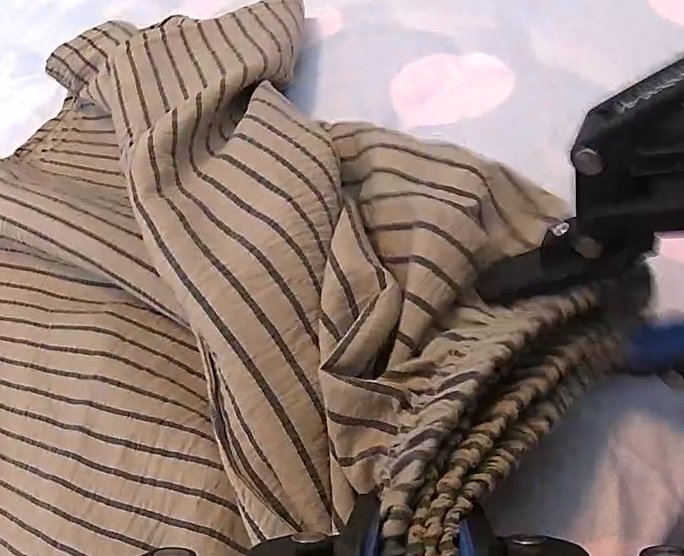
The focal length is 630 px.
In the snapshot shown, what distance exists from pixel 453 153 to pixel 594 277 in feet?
0.323

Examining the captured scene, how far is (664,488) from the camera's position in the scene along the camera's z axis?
18.1 cm

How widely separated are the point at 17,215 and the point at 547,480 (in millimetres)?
334

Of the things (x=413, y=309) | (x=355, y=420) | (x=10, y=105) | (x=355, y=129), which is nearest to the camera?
(x=355, y=420)

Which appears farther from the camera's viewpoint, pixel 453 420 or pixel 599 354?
pixel 599 354

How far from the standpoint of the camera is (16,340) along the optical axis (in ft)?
1.020

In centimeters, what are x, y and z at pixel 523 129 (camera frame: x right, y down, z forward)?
(8.6, -7.4, 29.3)

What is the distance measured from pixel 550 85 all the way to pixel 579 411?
18.6 centimetres

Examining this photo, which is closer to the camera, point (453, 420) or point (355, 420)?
point (453, 420)

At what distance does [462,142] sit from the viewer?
29.8 cm

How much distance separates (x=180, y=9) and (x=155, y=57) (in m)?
0.200

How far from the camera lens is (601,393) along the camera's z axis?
8.00 inches

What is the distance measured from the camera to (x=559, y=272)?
181mm

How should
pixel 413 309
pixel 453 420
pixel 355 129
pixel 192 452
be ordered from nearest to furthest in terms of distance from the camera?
pixel 453 420
pixel 413 309
pixel 192 452
pixel 355 129

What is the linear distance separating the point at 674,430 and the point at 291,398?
13.3 centimetres

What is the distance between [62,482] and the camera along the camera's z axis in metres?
0.244

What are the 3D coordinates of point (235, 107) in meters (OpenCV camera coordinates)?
(-0.058, -0.091, 0.324)

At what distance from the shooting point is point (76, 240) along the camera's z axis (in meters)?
0.321

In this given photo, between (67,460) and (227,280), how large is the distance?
10.9 centimetres

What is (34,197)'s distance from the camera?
1.164 feet

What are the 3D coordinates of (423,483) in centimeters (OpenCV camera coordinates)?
(1.7, 4.4, 13.0)

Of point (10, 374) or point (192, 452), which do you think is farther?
point (10, 374)

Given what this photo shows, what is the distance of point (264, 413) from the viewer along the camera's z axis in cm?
20.6
